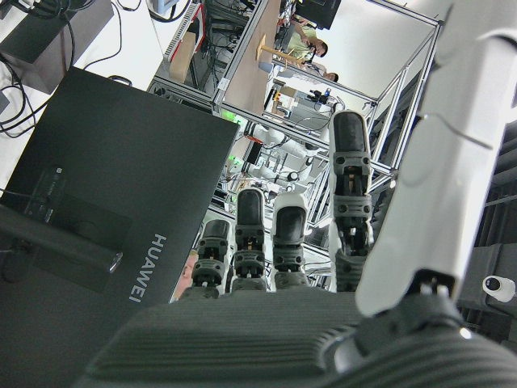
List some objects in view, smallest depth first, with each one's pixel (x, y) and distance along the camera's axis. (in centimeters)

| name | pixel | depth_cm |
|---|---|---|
| black computer monitor | [140, 171] | 60.0 |
| black rectangular box | [39, 51] | 60.9 |
| black cable | [16, 81] | 64.5 |

